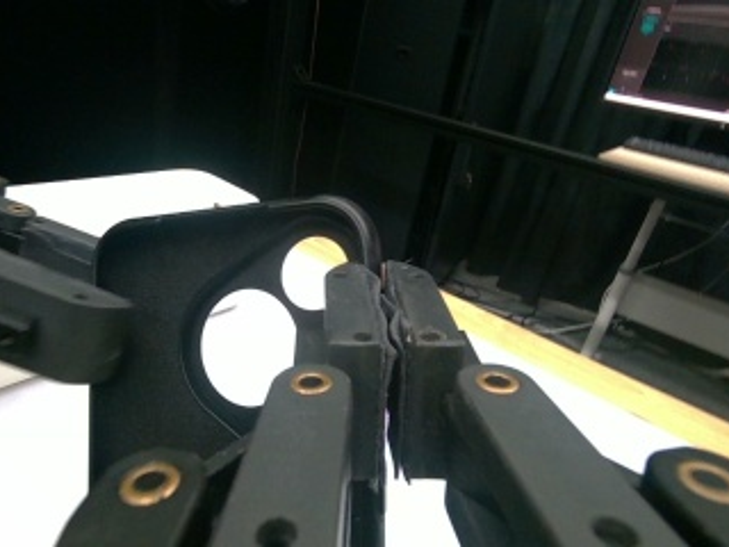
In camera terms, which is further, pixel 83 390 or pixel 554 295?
pixel 554 295

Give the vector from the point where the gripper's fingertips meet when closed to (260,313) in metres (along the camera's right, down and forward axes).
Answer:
(-0.090, 0.028, 0.308)

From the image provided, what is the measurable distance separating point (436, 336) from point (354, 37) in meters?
1.553

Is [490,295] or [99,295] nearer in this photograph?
[99,295]

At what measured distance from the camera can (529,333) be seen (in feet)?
1.716

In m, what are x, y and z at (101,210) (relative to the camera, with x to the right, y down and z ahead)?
(-0.206, -0.049, 0.374)

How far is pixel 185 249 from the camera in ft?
0.365

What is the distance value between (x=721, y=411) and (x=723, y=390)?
15.3 cm

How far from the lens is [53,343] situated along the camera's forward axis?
10.7 cm

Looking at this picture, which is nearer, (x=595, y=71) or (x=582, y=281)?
(x=595, y=71)

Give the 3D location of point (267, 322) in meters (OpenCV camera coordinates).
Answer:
(-0.081, 0.041, 0.410)

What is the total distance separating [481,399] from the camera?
2.57 inches

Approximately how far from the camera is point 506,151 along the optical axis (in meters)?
1.105

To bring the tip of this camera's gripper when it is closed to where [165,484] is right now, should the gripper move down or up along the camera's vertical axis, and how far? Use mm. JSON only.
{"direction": "down", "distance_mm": 17}

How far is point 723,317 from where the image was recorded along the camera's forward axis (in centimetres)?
151.5

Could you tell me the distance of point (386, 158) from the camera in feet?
5.246

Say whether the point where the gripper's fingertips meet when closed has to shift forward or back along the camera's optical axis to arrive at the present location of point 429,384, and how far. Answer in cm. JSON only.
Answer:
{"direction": "back", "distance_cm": 3.5}

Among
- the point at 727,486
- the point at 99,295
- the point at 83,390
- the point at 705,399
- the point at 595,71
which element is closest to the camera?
the point at 727,486

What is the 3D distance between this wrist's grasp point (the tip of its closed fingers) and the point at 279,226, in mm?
27

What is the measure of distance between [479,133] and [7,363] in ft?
3.685

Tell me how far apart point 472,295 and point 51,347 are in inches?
81.58

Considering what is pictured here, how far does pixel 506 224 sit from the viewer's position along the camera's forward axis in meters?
2.152

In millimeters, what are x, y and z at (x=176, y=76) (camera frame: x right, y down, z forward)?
(-493, -517, 1263)

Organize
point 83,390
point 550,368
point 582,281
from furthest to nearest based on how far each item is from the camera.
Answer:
point 582,281 > point 550,368 > point 83,390

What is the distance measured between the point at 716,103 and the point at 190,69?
140.1cm

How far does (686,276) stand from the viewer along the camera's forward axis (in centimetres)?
169.6

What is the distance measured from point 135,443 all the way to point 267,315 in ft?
1.039
